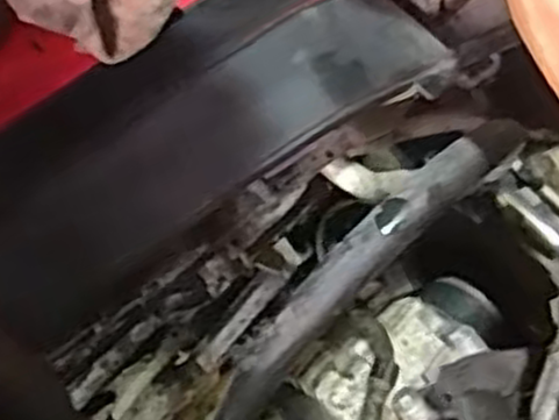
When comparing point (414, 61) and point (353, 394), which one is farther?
point (353, 394)

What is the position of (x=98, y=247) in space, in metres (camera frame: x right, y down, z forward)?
(-0.087, 0.018, 0.425)

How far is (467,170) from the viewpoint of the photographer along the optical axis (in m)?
0.470

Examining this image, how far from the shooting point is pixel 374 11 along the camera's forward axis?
44.3 centimetres

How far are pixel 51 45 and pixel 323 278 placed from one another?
0.590 ft

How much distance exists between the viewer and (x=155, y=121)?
40.4cm

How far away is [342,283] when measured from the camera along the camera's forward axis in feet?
1.516

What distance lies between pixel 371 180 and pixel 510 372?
121 millimetres

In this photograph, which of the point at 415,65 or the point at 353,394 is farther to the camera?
the point at 353,394

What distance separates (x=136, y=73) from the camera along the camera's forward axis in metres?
0.425

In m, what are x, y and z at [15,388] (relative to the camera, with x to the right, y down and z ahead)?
(-0.099, 0.066, 0.334)

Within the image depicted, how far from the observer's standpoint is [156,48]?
16.67 inches

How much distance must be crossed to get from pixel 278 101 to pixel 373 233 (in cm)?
9.0

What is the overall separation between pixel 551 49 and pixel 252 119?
5.07 inches

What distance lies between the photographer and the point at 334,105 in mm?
410

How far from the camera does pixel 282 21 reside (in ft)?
1.391

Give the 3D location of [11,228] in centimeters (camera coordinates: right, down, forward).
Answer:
(-12.8, 0.9, 41.9)

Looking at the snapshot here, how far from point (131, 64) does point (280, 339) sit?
16.2 centimetres

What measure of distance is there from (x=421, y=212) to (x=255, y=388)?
14.4cm

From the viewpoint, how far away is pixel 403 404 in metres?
0.572
